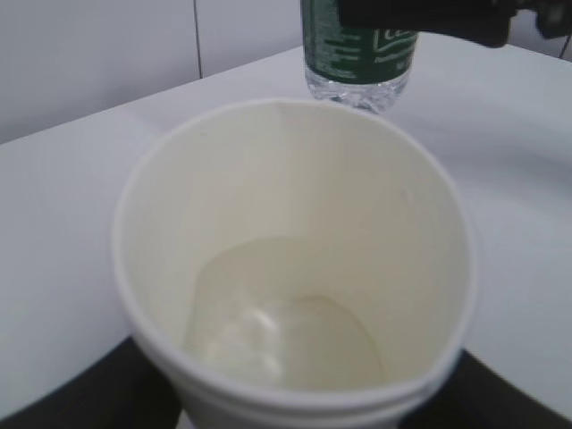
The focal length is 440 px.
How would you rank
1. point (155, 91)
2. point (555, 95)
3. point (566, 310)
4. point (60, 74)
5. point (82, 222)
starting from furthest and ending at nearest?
point (555, 95), point (155, 91), point (60, 74), point (82, 222), point (566, 310)

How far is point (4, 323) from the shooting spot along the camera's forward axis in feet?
0.663

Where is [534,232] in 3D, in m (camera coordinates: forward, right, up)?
(0.281, 0.157, -0.021)

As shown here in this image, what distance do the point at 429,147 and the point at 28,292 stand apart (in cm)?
29.6

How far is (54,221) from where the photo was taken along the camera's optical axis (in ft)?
0.849

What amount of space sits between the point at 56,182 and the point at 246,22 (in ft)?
0.907

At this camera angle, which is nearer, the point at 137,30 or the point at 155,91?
the point at 137,30

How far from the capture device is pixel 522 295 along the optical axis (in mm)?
238

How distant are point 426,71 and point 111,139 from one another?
0.348m

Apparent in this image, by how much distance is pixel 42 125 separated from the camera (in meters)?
0.355

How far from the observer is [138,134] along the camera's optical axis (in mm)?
344

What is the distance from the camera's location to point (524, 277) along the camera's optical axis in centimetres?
24.8

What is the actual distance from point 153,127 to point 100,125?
41mm

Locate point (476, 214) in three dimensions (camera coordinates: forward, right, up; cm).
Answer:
(29.2, 12.6, -1.0)

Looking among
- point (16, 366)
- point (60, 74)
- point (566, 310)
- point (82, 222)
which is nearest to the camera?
point (16, 366)

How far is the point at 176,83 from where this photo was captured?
17.26 inches

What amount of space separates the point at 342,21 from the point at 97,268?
0.568 ft

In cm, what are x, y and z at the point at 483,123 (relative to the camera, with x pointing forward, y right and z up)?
(40.2, 17.9, 6.9)

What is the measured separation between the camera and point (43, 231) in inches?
9.90

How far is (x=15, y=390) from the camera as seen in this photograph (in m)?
0.177

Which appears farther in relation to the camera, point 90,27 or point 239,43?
point 239,43

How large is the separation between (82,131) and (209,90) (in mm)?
125
